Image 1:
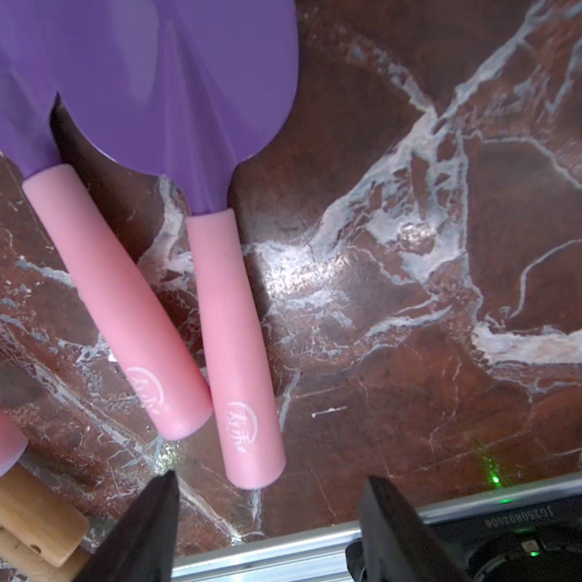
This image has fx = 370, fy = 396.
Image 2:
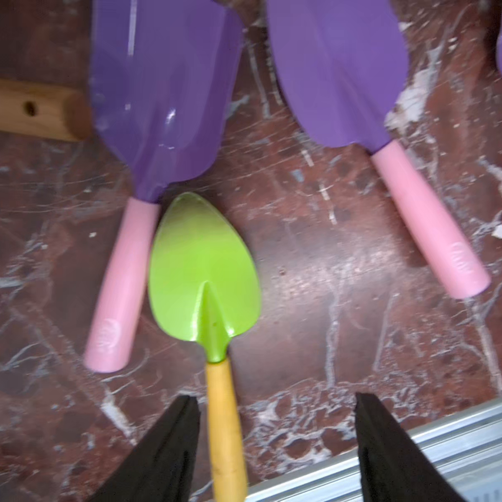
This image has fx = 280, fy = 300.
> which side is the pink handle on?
right
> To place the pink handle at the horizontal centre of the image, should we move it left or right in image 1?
right
